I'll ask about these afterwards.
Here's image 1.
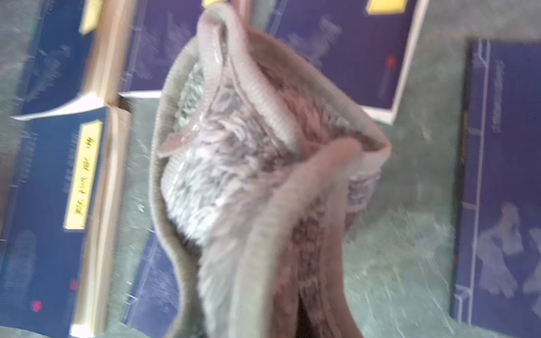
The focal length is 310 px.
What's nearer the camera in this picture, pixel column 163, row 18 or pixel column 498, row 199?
pixel column 498, row 199
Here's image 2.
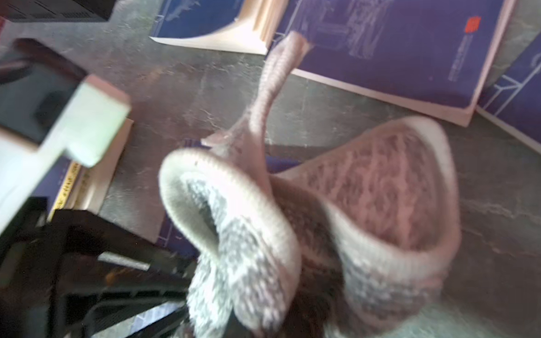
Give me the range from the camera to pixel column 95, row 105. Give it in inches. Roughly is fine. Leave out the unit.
5
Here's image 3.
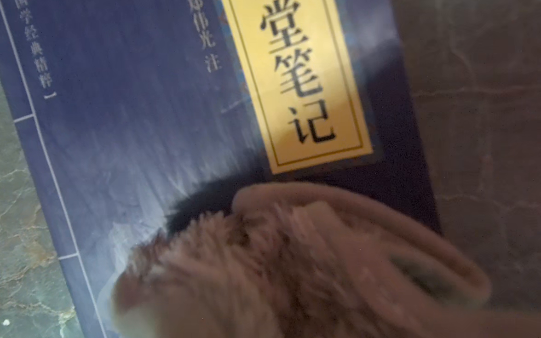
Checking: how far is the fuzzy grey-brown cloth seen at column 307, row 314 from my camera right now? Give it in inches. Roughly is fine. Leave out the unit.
3
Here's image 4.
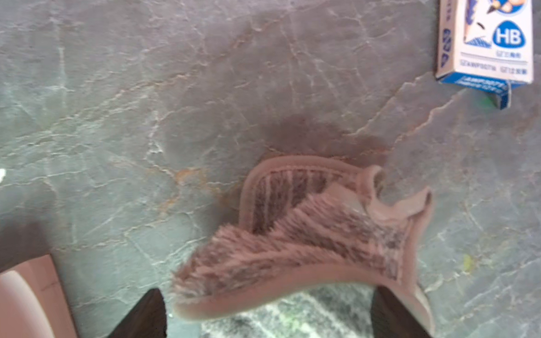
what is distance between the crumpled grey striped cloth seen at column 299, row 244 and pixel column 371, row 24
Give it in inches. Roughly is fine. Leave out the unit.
5
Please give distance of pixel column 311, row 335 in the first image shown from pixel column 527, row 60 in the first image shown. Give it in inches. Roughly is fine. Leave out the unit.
10
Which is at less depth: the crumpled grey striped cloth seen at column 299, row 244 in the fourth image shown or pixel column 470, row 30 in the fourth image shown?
crumpled grey striped cloth seen at column 299, row 244 in the fourth image shown
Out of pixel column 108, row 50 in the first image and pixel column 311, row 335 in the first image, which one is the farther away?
pixel column 108, row 50 in the first image
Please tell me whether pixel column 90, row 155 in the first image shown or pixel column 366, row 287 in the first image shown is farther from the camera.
pixel column 90, row 155 in the first image shown
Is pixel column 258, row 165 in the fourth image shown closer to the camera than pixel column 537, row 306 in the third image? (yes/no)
No
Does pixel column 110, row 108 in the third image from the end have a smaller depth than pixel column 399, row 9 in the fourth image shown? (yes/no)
Yes
